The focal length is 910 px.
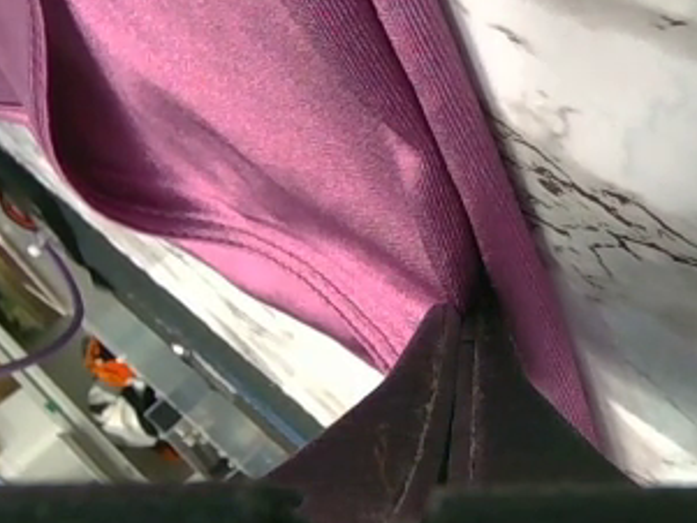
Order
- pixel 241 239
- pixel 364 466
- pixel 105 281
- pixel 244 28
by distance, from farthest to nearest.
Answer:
pixel 105 281
pixel 241 239
pixel 244 28
pixel 364 466

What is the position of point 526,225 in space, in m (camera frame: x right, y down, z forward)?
(0.025, -0.005, 0.124)

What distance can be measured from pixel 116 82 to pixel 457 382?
0.129m

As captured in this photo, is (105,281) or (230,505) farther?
(105,281)

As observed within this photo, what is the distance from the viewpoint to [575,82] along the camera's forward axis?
9.2cm

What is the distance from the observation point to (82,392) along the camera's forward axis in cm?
239.5

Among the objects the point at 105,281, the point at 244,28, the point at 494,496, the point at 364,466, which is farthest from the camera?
the point at 105,281

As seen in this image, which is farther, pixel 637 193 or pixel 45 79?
pixel 45 79

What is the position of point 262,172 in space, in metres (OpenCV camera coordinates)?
(-0.016, -0.017, 0.177)

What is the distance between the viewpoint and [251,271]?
9.32 inches

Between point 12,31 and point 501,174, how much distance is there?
15.8 centimetres

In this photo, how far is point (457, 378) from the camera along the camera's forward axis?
112mm

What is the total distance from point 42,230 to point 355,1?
466 mm

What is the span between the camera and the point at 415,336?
131mm

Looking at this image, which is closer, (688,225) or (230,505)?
(230,505)

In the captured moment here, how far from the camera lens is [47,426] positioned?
2.333m

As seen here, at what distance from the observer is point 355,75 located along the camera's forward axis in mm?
120

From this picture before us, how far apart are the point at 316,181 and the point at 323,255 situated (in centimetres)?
3.1

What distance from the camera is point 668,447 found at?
143 millimetres

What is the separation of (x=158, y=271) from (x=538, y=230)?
0.314 metres

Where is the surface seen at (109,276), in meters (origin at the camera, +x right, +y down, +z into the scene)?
(-0.131, 0.008, 0.540)

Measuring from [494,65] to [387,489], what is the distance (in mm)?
49

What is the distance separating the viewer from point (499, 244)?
4.92 inches
